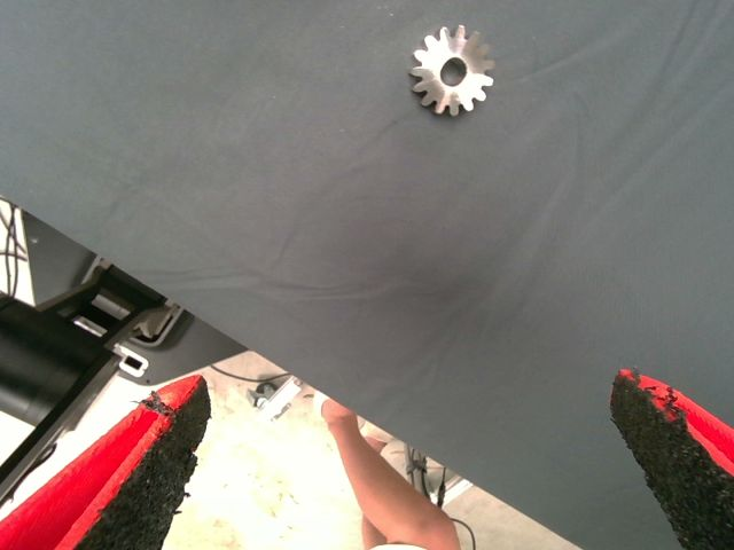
Input: the spot at pixel (301, 140) vs the spot at pixel (181, 482), which is further away
A) the spot at pixel (301, 140) B) the spot at pixel (181, 482)
Output: A
Input: Could you estimate how much farther the spot at pixel (518, 463) is from the camera than the spot at pixel (638, 38)?
A) 145 mm B) 99 mm C) 68 mm
Output: A
Input: Distance of the spot at pixel (82, 511) from the lens?
A) 67 mm B) 109 mm
Output: A
Input: Let me know whether the spot at pixel (501, 339) is farther from the camera than 800 mm.
A) Yes B) No
Output: B
Input: Say how far the spot at pixel (181, 482) is from the spot at pixel (501, 339).
A) 318 mm B) 625 mm
Output: A
Input: Give me the depth of the spot at pixel (401, 355).
A) 372 mm B) 263 mm
Output: A
